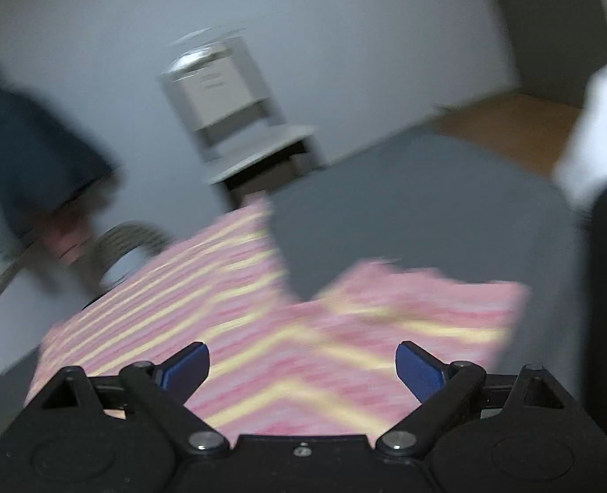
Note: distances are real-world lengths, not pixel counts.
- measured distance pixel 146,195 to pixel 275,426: 159.9 cm
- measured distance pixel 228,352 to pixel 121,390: 21.5 cm
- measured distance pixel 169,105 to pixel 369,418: 159.9 cm
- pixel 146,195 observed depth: 154.5 cm
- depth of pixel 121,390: 7.9 cm
